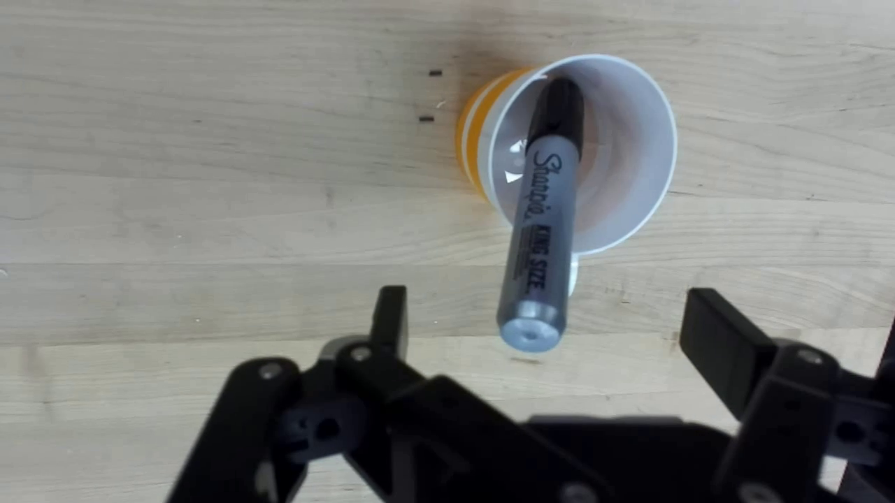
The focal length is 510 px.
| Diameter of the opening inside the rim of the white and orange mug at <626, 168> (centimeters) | 6.6 |
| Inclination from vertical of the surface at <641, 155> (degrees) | 8 |
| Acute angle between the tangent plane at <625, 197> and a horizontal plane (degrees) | 77 |
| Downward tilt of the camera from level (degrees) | 71 |
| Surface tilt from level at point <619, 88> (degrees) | 83 |
